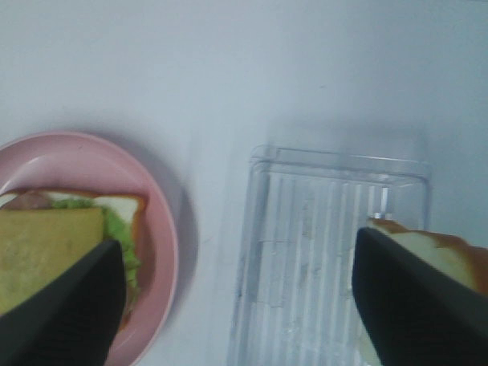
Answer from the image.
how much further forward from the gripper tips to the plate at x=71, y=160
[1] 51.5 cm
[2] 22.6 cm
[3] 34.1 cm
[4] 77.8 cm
2

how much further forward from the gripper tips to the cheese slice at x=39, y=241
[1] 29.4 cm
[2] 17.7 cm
2

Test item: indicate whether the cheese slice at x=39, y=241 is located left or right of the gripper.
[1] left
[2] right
1

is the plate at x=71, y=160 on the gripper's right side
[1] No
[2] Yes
1

